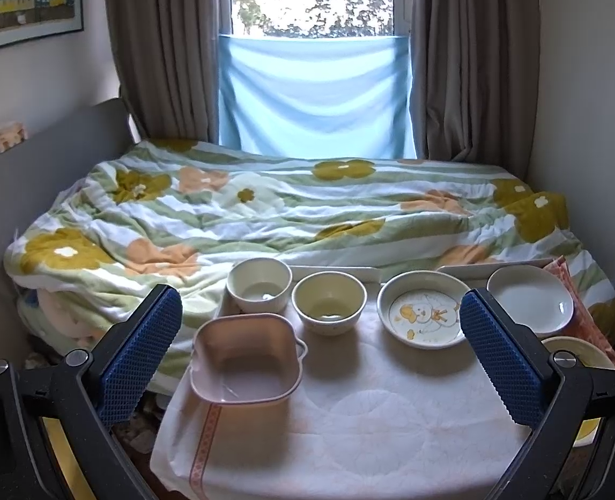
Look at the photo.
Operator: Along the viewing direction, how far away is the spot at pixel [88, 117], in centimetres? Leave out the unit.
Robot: 115.4
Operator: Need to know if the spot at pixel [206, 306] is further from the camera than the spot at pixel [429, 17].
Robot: No
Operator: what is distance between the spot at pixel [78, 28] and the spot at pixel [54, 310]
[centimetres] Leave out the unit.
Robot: 130.4
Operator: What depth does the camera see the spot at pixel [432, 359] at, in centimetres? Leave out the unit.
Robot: 46.1
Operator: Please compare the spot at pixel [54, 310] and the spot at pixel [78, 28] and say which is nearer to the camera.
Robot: spot at pixel [54, 310]
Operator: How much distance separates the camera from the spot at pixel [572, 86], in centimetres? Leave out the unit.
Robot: 84.7
